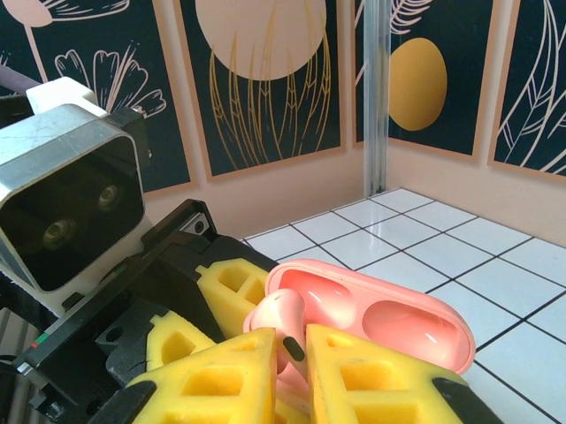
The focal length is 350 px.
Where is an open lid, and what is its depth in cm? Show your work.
Pixel: (389, 318)
Opposite edges: (266, 280), (474, 342)
Size in pixels = √((474 - 266)² + (342 - 280)²) = 217 px
True size ≈ 5.9 cm
Depth = focal length · true size / size in pixels = 350 · 5.9 / 217 = 9.5 cm
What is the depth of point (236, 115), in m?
0.667
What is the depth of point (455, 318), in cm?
9.0
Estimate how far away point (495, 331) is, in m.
0.405
